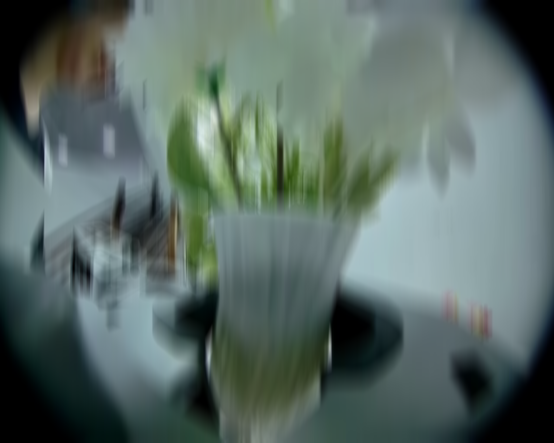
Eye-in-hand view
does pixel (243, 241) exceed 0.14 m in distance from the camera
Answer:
no
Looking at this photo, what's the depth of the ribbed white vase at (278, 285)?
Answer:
about 0.069 m
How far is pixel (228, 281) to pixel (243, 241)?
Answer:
about 0.029 m
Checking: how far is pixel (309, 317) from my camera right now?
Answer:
about 0.073 m
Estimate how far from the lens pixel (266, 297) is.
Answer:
about 0.069 m
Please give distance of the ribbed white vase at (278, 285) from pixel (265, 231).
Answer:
about 0.032 m
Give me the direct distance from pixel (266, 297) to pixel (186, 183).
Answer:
about 0.095 m
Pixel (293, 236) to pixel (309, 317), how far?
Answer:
about 0.057 m
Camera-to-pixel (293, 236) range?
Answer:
about 0.067 m
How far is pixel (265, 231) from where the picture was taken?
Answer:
about 0.067 m
